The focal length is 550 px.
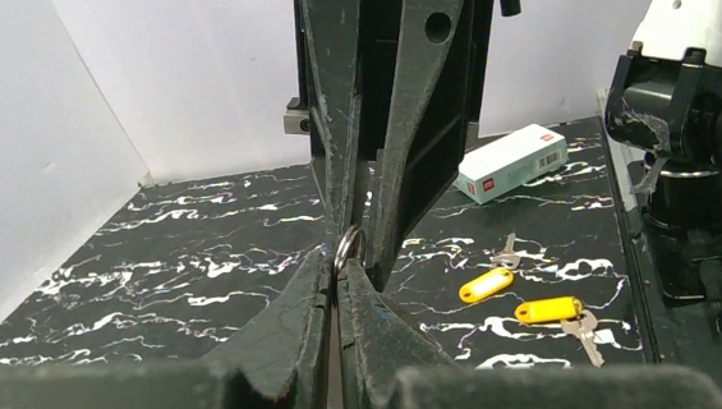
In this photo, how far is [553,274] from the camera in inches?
18.36

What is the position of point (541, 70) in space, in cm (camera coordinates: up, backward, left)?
(17.0, -70.9, -22.9)

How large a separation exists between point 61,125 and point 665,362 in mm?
808

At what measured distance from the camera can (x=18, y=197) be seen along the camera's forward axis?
0.73m

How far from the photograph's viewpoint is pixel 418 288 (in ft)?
1.64

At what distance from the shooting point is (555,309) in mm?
428

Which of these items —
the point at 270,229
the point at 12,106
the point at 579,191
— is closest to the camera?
the point at 579,191

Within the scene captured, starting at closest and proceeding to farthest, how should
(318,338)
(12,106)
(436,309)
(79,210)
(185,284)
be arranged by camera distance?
(318,338), (436,309), (185,284), (12,106), (79,210)

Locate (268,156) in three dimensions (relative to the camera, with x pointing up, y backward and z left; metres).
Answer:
(0.076, -0.869, 0.146)

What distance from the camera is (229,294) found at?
0.58m

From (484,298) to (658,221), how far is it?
6.03 inches

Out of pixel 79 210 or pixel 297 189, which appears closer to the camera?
pixel 297 189

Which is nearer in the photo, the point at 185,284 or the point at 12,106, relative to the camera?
the point at 185,284

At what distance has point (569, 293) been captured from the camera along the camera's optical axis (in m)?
0.44

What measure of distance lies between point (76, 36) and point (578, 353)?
0.83 m

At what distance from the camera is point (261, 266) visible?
0.61 m

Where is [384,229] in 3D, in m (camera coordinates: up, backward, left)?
(-0.007, -0.158, -0.006)

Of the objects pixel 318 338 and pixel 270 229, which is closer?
pixel 318 338

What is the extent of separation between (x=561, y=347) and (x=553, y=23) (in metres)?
0.43

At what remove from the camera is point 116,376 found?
0.03m

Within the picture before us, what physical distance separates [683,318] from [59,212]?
2.535 ft

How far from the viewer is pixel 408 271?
52.5cm

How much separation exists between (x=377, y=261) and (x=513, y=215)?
421mm
